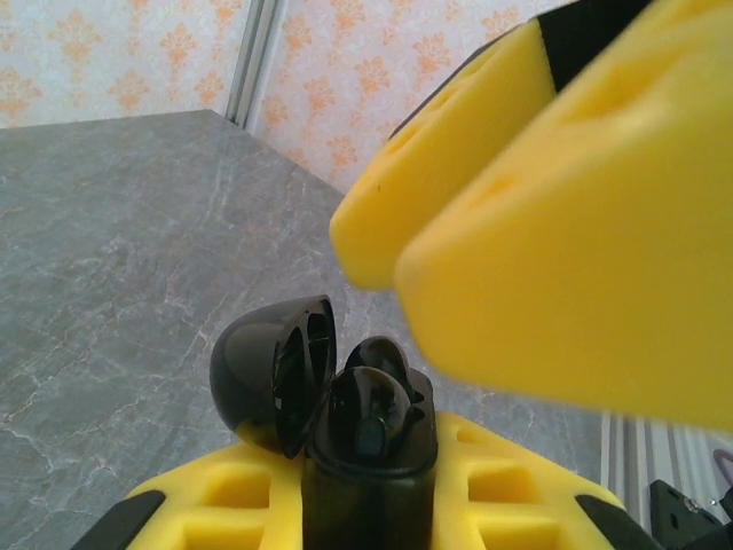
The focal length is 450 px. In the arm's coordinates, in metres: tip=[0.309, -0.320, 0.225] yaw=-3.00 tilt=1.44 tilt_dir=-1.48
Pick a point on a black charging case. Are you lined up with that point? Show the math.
Black charging case: at (368, 441)
Spot straight below the gripper: (366, 442)
Error right in the image ~ -0.010 m
Error up in the image ~ -0.018 m
Image right, in the arm's axes = (cos(yaw), sin(yaw)) = (cos(-3.00), sin(-3.00)) = (-0.990, -0.141)
Image up, in the arm's axes = (-sin(yaw), cos(yaw)) = (0.141, -0.990)
Move = error right * image right + error up * image up = -0.010 * (-0.990, -0.141) + (-0.018) * (0.141, -0.990) = (0.007, 0.019) m
Target = tip + move = (0.309, -0.320) + (0.007, 0.019) = (0.316, -0.301) m
Length of the move = sqrt(0.007**2 + 0.019**2) = 0.02025 m
Lined up (within 0.02 m)? 0.02025 >= 0.02, so no
